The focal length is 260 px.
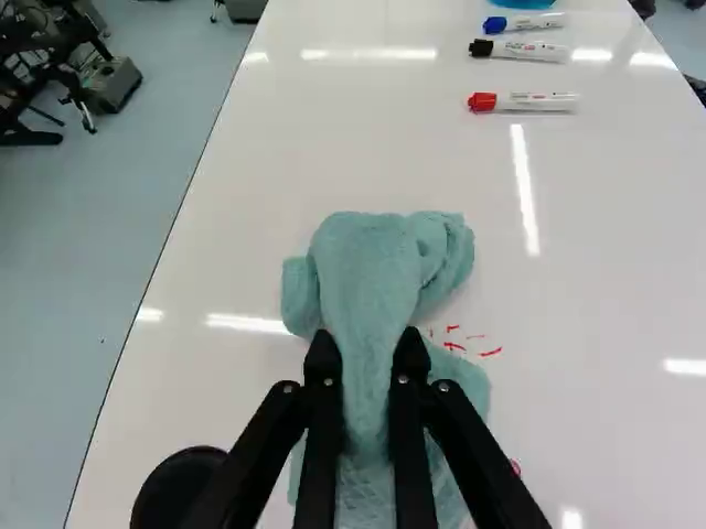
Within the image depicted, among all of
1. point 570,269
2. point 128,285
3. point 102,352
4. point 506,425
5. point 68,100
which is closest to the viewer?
point 506,425

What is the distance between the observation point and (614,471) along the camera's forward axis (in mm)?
168

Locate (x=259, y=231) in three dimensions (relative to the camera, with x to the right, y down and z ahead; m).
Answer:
(-0.101, -0.043, 0.258)

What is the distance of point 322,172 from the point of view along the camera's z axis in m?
0.28

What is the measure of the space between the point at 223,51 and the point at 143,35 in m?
0.86

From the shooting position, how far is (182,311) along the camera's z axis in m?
0.23

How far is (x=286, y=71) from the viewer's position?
1.173 feet

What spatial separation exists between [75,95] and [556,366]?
2.38m

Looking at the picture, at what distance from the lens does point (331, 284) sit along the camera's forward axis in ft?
0.48

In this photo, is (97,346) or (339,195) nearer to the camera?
(339,195)

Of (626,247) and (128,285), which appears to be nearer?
(626,247)

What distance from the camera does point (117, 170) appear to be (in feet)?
4.58

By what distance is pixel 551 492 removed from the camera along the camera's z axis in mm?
166

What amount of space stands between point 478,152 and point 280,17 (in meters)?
0.41

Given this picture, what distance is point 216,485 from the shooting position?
0.282 feet

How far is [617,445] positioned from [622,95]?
0.39m

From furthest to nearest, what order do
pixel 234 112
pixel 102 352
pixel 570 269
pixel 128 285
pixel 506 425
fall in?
pixel 128 285 > pixel 102 352 > pixel 234 112 > pixel 570 269 > pixel 506 425

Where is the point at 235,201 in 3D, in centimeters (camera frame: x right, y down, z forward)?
(-13.4, -7.8, 27.5)

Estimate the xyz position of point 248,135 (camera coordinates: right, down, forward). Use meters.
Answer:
(-0.137, -0.168, 0.313)

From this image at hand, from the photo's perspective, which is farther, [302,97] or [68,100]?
[68,100]

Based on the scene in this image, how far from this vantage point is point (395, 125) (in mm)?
304

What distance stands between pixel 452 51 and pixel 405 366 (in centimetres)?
42.9

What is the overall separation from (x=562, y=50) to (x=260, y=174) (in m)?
0.41
